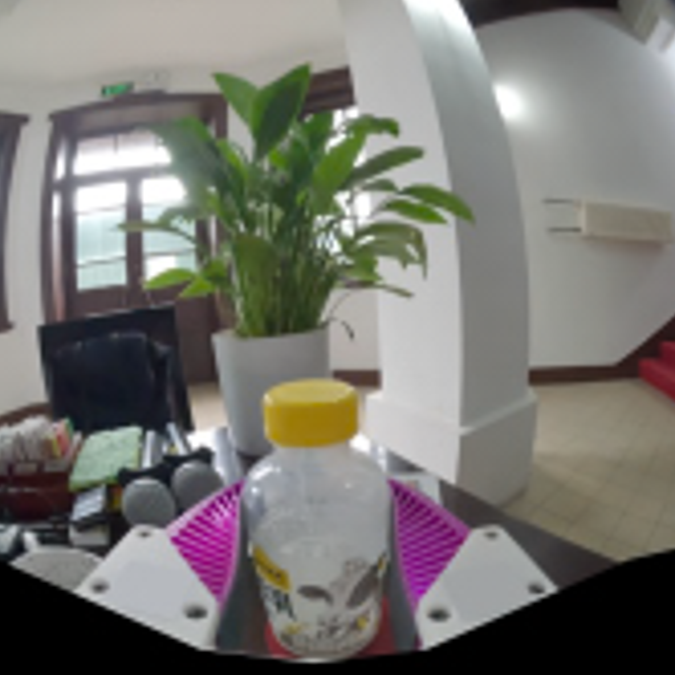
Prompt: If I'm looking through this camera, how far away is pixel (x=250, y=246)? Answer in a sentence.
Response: Pixel (x=250, y=246) sits 36.8 centimeters from the camera.

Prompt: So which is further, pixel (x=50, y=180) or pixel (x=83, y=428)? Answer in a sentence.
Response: Measured from the camera, the farther of pixel (x=50, y=180) and pixel (x=83, y=428) is pixel (x=50, y=180).

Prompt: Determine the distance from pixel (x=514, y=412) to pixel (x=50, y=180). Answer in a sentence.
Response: Pixel (x=50, y=180) lies at a distance from pixel (x=514, y=412) of about 381.4 centimeters.

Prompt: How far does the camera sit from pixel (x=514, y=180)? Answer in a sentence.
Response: In camera coordinates, pixel (x=514, y=180) has a depth of 109.5 centimeters.

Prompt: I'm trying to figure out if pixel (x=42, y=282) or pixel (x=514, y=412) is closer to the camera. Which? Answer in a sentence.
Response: Measured from the camera, the closer of pixel (x=42, y=282) and pixel (x=514, y=412) is pixel (x=514, y=412).

